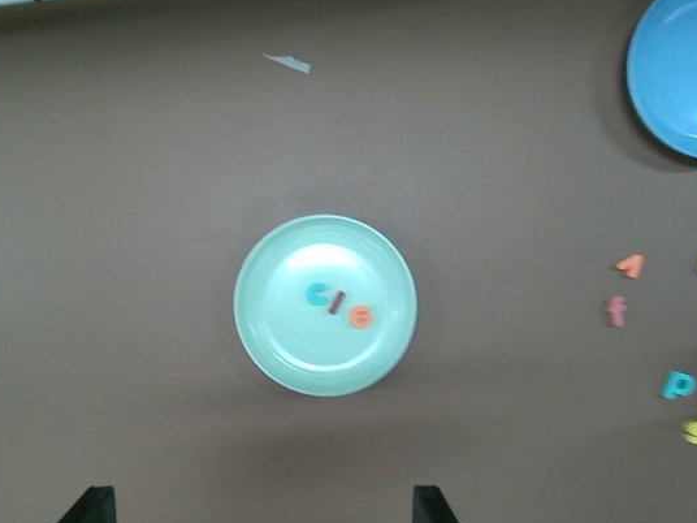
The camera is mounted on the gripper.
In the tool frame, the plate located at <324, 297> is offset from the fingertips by 1.5 in right, 1.5 in up and 15.9 in forward.
